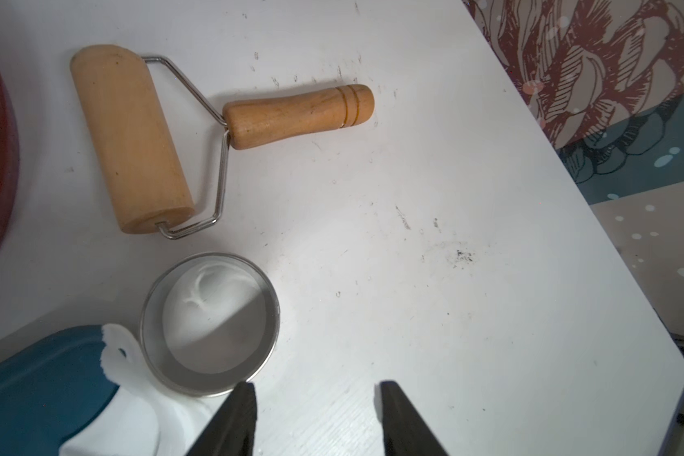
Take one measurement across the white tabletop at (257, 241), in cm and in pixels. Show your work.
True span ≈ 53.0 cm
Edges: (5, 241), (611, 241)
Span in the image = 611 - 5 = 606 px
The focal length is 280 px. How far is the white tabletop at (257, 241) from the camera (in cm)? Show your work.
Depth = focal length · true span / span in the image = 280 · 53.0 / 606 = 24.5 cm
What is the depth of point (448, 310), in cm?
23.3
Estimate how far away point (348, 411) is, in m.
0.19
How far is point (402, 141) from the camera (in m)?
0.25
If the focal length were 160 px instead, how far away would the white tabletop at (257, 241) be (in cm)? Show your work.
Depth = focal length · true span / span in the image = 160 · 53.0 / 606 = 14.0 cm
